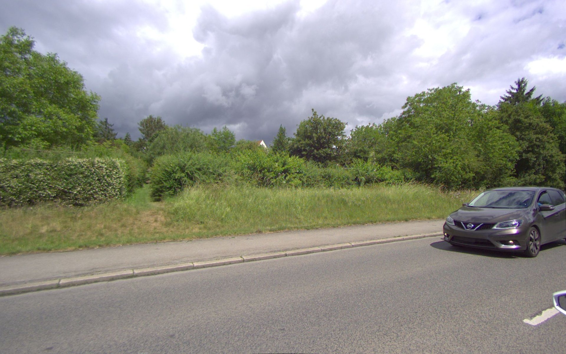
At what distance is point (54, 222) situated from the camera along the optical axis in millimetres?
8603

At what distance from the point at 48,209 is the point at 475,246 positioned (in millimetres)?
12258

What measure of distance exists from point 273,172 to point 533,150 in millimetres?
25433

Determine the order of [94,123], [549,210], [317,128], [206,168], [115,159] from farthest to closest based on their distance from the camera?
[317,128], [94,123], [206,168], [115,159], [549,210]

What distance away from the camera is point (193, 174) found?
1332cm

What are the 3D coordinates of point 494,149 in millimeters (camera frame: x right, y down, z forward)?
(17960, -2482, 24896)

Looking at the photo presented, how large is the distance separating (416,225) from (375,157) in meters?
31.3

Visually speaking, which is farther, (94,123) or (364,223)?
(94,123)

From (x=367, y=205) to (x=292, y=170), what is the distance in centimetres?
460

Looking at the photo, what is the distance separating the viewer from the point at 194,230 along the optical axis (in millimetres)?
8901

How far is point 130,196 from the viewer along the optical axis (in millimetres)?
14184

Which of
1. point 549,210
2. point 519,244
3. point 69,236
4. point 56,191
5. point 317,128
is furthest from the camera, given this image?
point 317,128

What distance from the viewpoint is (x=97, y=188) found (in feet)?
32.9

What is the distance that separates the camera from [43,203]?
915cm

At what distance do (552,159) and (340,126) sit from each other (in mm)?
18870

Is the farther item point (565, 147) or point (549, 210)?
point (565, 147)

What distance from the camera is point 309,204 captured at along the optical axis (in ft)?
43.6

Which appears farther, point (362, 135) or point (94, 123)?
point (362, 135)

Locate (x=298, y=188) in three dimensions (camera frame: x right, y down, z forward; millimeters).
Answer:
(746, 468, 15965)

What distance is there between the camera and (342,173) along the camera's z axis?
1931 cm

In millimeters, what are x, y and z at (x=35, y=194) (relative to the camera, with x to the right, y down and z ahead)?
(-7979, 460, 9268)

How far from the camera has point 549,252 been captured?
6.59 m

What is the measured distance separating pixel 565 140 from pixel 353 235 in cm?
3354
